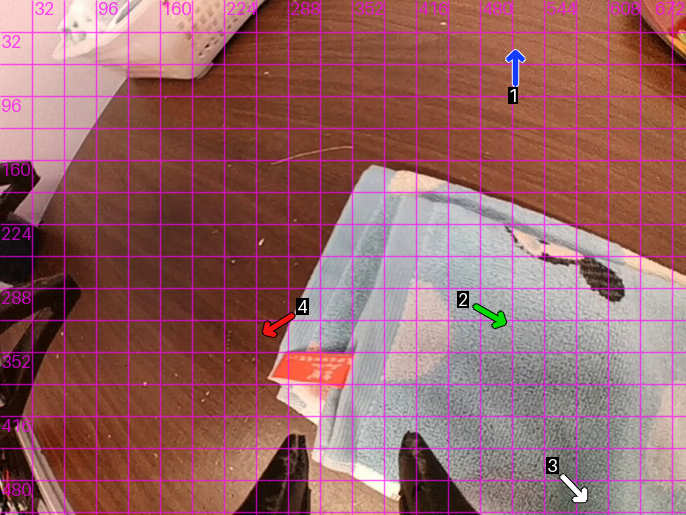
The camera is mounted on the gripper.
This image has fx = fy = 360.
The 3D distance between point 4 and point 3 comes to 17.1 centimetres.
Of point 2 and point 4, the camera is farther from point 4.
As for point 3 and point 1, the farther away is point 1.
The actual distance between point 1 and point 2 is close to 17.7 centimetres.
